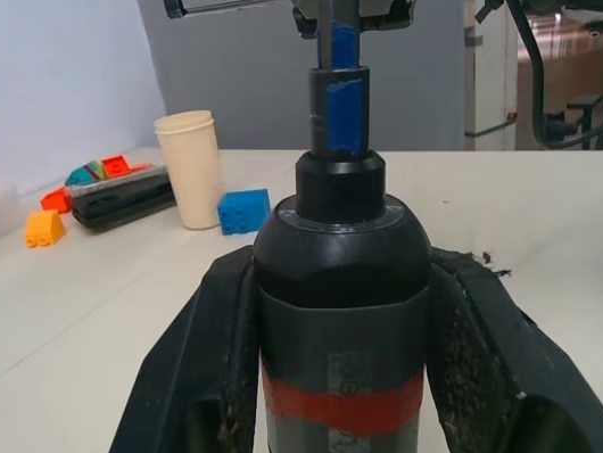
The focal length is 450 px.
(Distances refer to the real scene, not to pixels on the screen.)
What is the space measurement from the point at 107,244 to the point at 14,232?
163 millimetres

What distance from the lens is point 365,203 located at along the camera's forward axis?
0.254 ft

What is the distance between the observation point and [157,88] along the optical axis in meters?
0.889

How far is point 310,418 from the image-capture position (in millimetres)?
83

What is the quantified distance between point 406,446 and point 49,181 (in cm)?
76.9

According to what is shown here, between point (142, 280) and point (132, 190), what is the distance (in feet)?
0.586

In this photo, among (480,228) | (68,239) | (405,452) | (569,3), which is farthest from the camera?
(68,239)

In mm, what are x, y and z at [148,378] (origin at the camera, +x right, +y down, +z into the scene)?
(-22, 22, 64)

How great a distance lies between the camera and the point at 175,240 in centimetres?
45.3

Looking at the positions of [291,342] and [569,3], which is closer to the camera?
[291,342]

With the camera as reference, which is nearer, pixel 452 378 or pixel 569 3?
pixel 452 378

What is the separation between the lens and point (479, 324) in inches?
2.63

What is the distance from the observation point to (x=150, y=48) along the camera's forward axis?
2.824ft

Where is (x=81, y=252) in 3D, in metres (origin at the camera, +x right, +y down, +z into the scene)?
(-0.229, 0.027, 0.465)

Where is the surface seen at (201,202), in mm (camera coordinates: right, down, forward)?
(-101, -25, 458)

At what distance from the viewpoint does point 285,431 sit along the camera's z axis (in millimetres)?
88

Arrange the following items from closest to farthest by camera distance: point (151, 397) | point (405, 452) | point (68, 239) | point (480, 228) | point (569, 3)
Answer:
point (151, 397) → point (405, 452) → point (569, 3) → point (480, 228) → point (68, 239)

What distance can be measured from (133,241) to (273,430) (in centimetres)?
41.5

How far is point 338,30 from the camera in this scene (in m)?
0.074

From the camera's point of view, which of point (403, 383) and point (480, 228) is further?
point (480, 228)

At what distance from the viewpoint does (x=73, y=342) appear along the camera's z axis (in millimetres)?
320

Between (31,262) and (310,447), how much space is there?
1.534 ft

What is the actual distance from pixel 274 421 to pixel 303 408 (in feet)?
0.039
